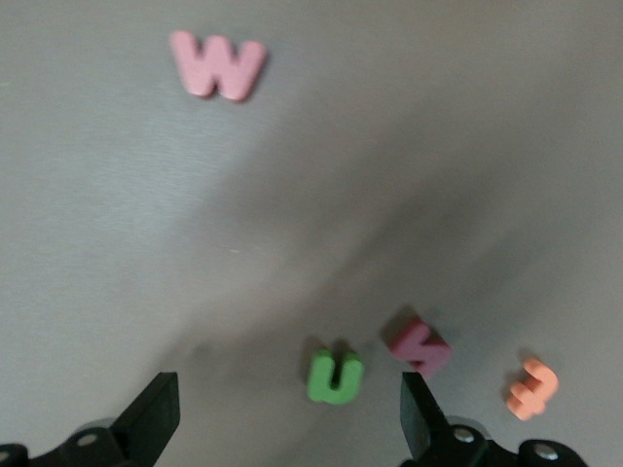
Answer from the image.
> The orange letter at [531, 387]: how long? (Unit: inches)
approximately 1.2 inches
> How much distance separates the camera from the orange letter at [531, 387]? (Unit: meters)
approximately 0.196 meters
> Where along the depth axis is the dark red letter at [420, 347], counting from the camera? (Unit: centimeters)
approximately 18.4 centimeters
